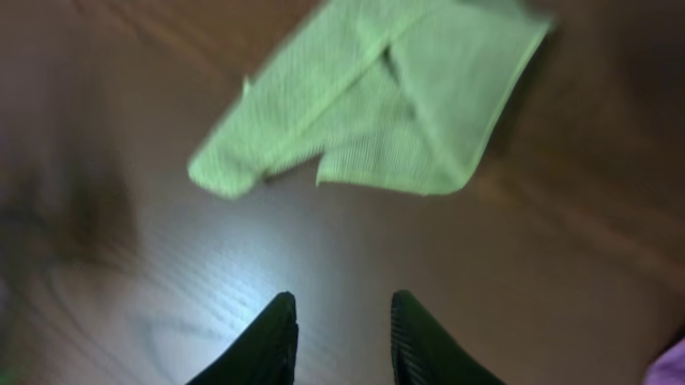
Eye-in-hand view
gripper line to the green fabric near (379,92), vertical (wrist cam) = Up: 3.0cm
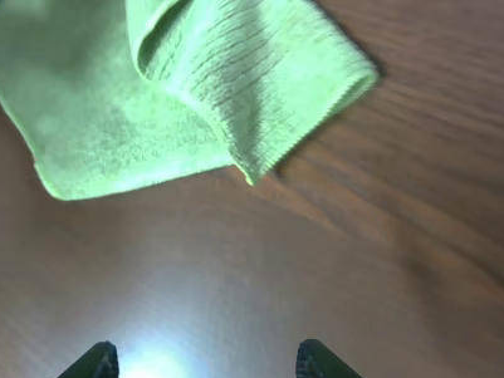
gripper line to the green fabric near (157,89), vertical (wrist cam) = Up: 4.0cm
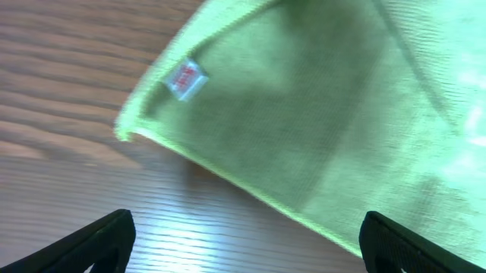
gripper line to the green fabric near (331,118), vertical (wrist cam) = Up: 1.4cm
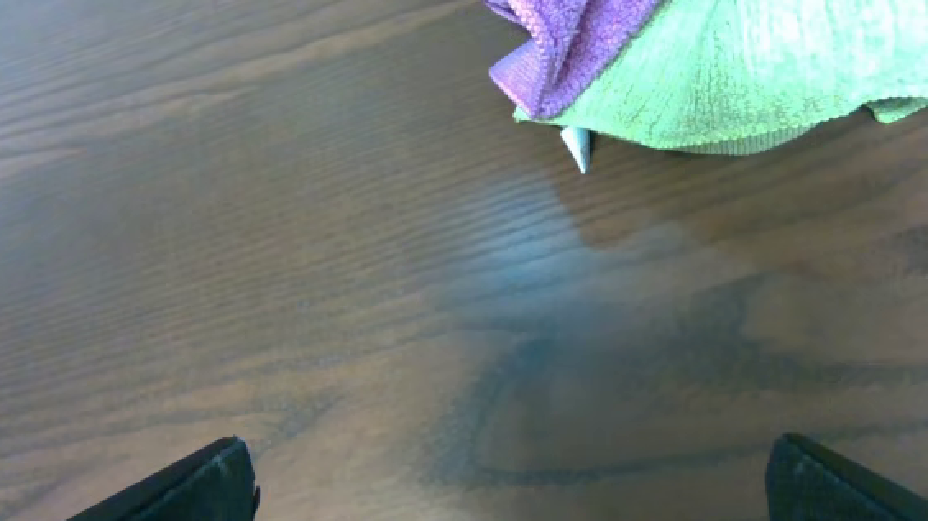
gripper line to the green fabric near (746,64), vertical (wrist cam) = Up: 6.5cm
